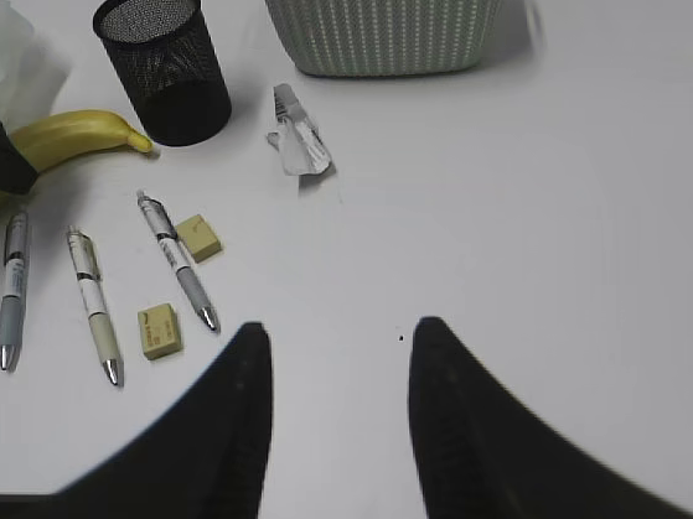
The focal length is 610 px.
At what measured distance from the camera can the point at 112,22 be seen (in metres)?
0.45

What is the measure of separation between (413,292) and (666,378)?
146mm

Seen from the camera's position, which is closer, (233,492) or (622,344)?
(233,492)

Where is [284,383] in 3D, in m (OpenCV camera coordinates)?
(-0.036, 0.072, 0.356)

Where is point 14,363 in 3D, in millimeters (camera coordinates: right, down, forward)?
(-208, 65, 387)

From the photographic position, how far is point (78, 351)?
0.39m

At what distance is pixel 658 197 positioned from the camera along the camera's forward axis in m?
0.41

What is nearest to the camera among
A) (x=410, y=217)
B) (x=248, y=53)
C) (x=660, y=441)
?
(x=660, y=441)

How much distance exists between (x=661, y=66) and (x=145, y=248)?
16.57 inches

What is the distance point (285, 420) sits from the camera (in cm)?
34.3

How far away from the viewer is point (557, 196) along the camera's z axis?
0.41 m

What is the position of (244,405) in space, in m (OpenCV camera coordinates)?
(-0.015, 0.021, 0.089)

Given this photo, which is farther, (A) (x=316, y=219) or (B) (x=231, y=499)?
(A) (x=316, y=219)

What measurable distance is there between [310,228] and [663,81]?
30.0cm

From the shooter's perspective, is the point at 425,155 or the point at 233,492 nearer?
the point at 233,492

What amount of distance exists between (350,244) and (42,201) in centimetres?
24.6

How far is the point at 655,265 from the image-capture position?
0.37m

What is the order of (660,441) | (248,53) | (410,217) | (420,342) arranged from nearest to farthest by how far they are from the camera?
(420,342)
(660,441)
(410,217)
(248,53)

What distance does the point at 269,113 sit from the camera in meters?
0.50

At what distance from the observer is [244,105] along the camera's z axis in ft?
1.69

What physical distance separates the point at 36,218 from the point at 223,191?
142 mm

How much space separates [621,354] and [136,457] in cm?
32.5

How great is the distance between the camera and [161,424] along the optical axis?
0.08 meters
